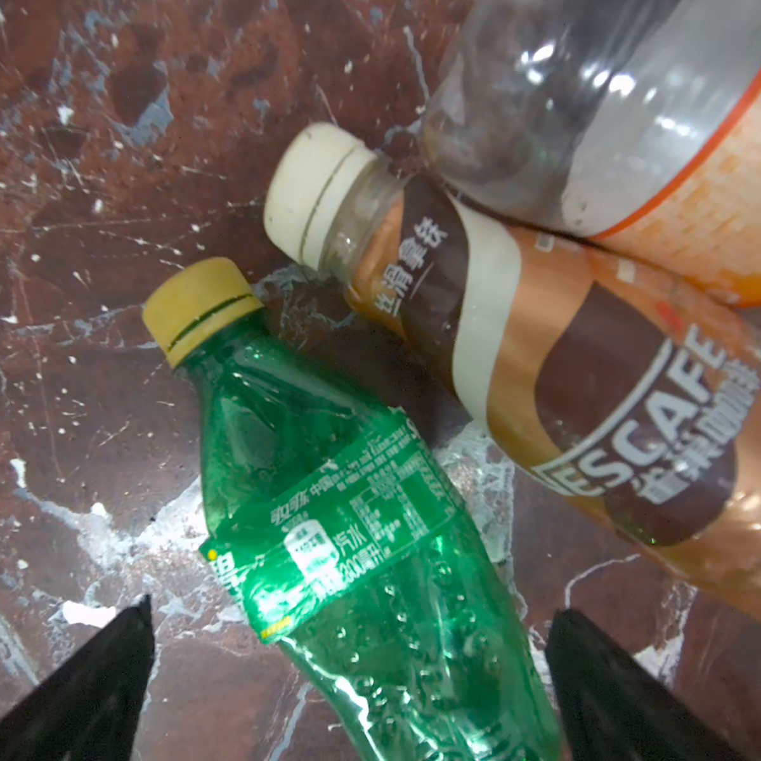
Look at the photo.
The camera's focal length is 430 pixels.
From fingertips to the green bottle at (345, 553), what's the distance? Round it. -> 2 centimeters
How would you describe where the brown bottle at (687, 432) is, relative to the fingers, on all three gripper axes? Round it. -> right: 7 centimeters, up: 4 centimeters, forward: 1 centimeter
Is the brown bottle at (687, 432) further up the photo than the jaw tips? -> yes
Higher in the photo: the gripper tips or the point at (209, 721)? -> the gripper tips
